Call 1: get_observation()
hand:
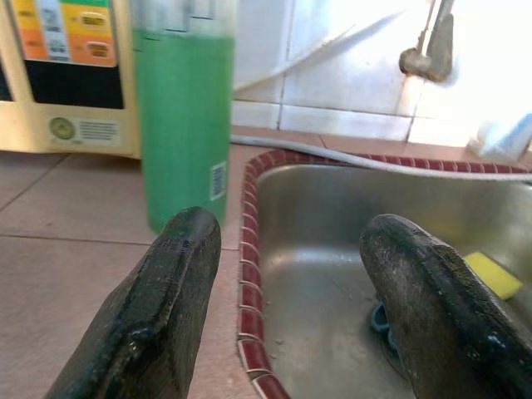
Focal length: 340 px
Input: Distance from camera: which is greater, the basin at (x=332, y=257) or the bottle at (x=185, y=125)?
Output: The basin.
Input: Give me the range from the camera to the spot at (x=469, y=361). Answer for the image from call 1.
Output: 5.8 centimetres.
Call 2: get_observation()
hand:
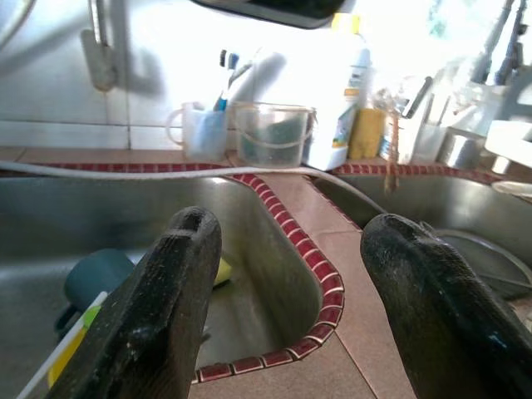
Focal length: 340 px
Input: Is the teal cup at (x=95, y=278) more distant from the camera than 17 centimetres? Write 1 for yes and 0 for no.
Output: 1
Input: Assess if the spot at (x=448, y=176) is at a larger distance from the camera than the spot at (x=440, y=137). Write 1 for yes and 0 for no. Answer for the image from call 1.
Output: 0
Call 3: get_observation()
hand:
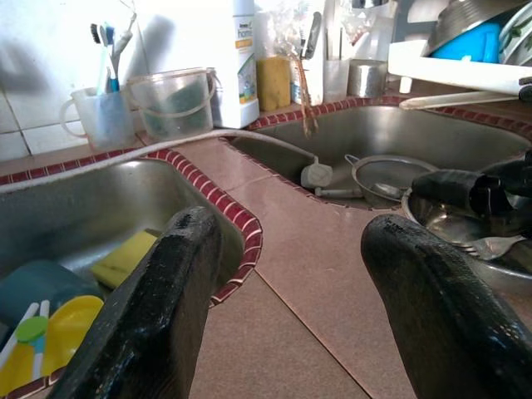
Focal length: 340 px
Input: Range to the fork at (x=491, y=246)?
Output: 24.6 centimetres.
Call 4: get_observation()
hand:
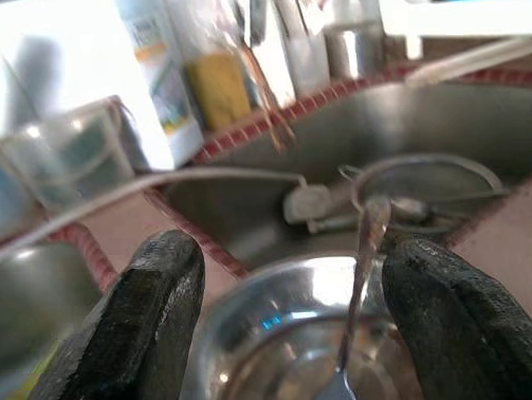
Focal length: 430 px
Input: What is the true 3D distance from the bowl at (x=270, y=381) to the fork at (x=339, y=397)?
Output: 3.8 centimetres.
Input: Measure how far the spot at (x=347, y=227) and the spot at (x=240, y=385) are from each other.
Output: 38.9 centimetres.
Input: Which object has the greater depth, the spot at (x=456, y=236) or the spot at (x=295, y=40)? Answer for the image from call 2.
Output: The spot at (x=456, y=236).
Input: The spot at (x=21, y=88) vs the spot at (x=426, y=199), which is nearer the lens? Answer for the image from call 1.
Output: The spot at (x=21, y=88).
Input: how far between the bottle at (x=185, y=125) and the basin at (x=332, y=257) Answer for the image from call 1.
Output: 32.1 centimetres.
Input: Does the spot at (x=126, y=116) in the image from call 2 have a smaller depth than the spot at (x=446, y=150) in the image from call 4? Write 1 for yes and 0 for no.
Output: 1
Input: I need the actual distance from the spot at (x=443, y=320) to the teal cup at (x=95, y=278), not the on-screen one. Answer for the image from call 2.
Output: 40.6 centimetres.
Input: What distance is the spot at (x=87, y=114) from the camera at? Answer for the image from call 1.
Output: 27.0 centimetres.
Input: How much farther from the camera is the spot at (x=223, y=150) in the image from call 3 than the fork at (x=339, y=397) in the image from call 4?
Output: 27.9 centimetres.
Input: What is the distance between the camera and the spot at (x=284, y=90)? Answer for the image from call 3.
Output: 63.7 centimetres.
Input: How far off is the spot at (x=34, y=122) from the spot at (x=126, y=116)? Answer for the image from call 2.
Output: 12.0 centimetres.
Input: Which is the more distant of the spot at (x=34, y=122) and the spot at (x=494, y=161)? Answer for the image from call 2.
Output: The spot at (x=494, y=161).
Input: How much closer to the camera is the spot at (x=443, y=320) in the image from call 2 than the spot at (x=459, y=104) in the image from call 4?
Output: 50.0 centimetres.
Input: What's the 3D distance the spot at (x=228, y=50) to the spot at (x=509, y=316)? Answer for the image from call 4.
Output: 50.5 centimetres.
